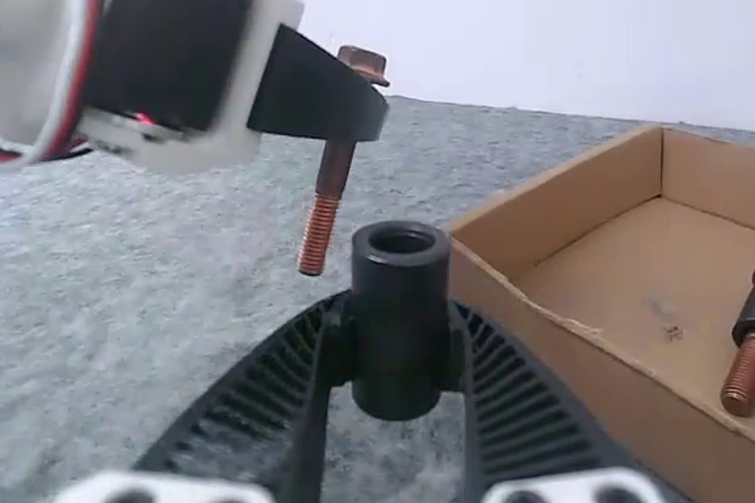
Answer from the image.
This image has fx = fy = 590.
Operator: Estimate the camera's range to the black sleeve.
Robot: about 103 millimetres
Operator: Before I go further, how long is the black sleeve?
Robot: about 38 millimetres
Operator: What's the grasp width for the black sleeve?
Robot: about 19 millimetres
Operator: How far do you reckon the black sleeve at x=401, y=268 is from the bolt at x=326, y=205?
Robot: about 90 millimetres
